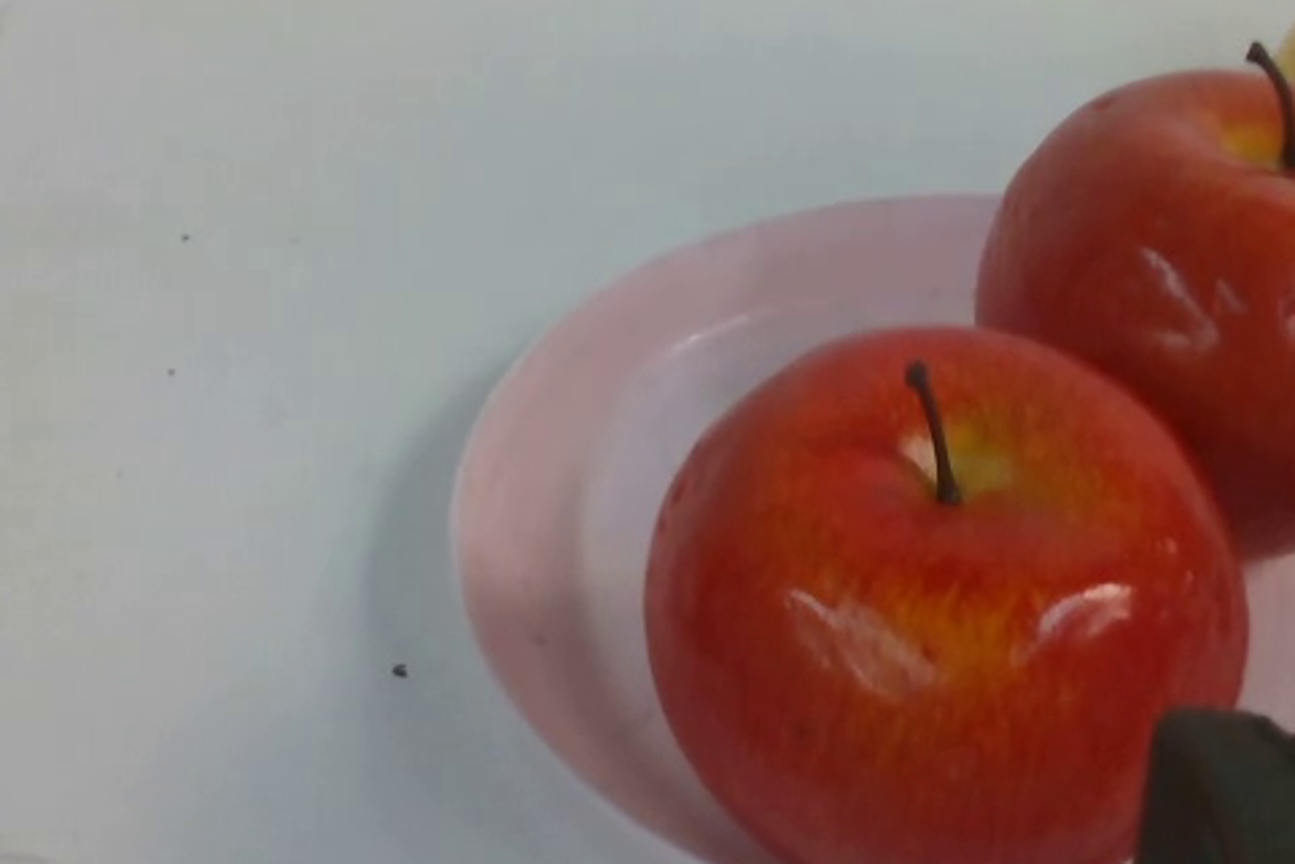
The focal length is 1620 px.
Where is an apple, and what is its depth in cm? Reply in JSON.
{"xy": [940, 571], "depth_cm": 18.8}
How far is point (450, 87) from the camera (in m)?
0.432
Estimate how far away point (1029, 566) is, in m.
0.188
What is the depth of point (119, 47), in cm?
46.1
